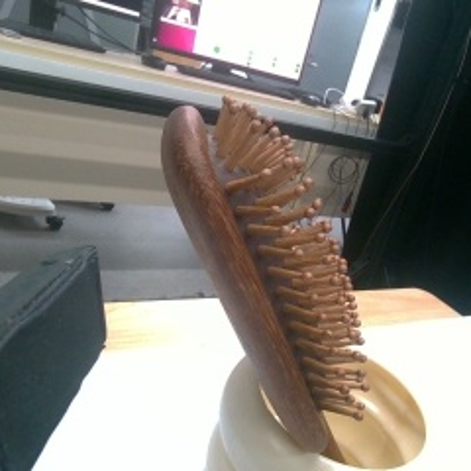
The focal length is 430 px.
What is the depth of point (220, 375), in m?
0.330
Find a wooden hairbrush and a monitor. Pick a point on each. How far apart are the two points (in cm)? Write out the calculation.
Wooden hairbrush: at (238, 181), depth ≈ 11.0 cm
Monitor: at (246, 36), depth ≈ 161.1 cm
Offset in the image plane ≈ 74.4 cm
Depth offset = 161.1 - 11.0 = 150.1 cm
Distance = sqrt(offset in the image plane^2 + depth offset^2) = sqrt(74.4^2 + 150.1^2) = 167.5 cm
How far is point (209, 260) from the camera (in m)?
0.114
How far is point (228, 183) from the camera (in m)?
0.111
